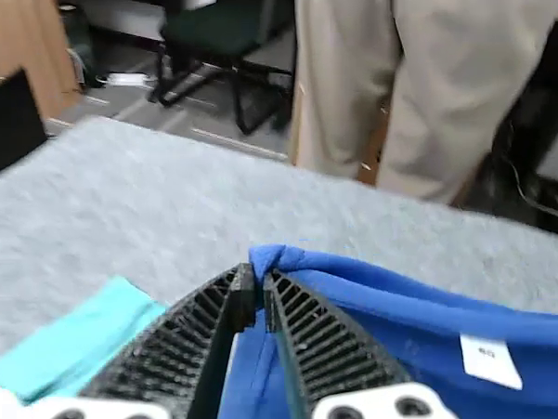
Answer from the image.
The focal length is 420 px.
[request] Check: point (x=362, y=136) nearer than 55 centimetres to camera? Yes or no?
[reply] No.
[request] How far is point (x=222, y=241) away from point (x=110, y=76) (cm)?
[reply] 206.3 centimetres.
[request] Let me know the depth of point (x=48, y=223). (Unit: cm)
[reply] 47.3 centimetres.
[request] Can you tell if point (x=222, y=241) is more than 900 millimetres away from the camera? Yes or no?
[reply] No.
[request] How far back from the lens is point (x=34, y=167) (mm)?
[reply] 555 millimetres.
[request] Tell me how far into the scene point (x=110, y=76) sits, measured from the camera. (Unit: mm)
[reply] 2184 millimetres.
